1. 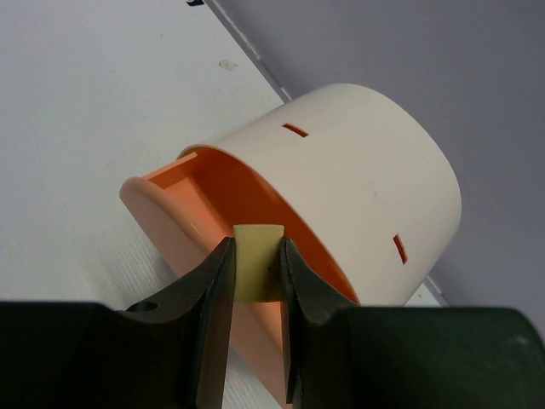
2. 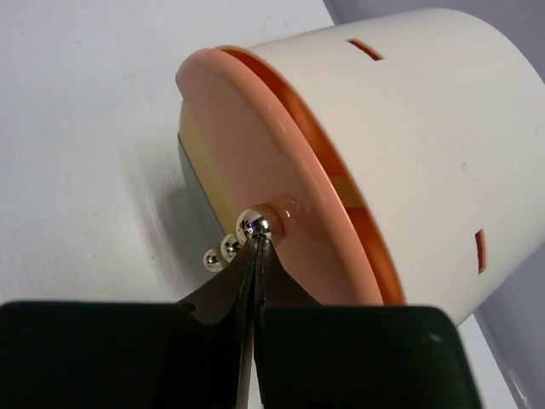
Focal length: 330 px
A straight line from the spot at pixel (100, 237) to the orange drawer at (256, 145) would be 24 centimetres long.
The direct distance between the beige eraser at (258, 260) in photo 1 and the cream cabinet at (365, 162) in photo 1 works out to 14 centimetres.
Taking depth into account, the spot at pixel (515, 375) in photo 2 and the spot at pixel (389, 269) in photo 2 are 48 centimetres apart.
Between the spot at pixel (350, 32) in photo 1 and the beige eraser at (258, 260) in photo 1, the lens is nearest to the beige eraser at (258, 260) in photo 1.
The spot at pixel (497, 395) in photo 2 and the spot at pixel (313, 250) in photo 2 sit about 45 centimetres from each other.
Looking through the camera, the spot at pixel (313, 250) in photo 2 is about 15 centimetres away.
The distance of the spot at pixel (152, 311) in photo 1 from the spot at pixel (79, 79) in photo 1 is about 53 centimetres.
